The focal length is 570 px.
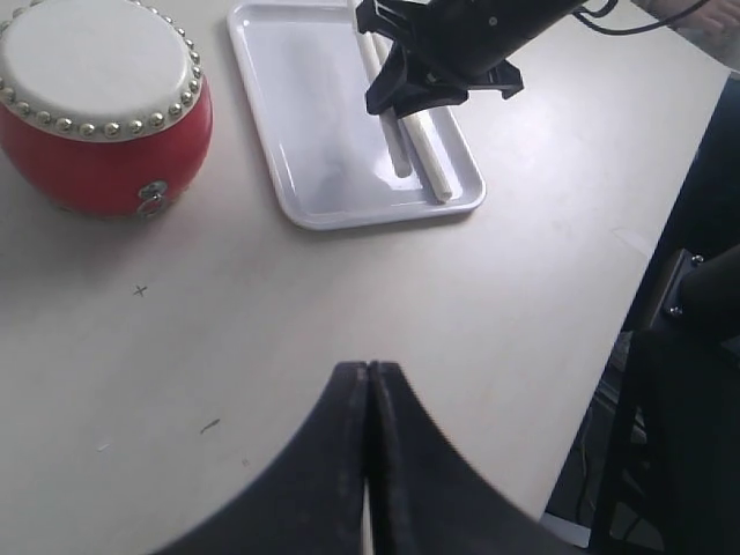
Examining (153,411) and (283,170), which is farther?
(283,170)

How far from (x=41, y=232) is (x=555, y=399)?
39.6 cm

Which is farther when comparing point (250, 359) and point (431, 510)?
point (250, 359)

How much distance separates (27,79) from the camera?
0.328 meters

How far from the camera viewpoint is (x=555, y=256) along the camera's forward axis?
0.518 m

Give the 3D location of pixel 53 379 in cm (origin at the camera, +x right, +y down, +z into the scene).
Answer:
(-19.4, 7.9, 35.6)

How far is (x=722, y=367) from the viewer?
478 millimetres

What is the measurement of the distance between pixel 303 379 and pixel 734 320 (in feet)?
1.109

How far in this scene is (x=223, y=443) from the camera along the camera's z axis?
364 millimetres

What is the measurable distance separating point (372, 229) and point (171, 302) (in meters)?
0.170

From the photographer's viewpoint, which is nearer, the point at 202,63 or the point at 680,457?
the point at 680,457

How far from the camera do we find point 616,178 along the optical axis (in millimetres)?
593

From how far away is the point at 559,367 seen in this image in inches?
18.15

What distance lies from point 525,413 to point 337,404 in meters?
0.372

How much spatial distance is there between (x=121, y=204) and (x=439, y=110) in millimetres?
316

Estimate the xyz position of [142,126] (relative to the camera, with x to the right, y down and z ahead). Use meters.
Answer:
(-0.135, -0.075, 0.343)

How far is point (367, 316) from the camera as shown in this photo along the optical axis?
436 mm

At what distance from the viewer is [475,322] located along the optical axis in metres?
0.460

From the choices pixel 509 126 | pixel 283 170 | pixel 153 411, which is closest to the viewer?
pixel 153 411

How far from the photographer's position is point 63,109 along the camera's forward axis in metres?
0.327

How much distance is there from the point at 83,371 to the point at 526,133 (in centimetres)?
45.7

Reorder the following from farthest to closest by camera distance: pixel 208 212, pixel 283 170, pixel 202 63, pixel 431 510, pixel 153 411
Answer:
pixel 202 63 → pixel 283 170 → pixel 208 212 → pixel 153 411 → pixel 431 510

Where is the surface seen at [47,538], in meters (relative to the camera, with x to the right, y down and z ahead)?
(-0.176, 0.158, 0.316)
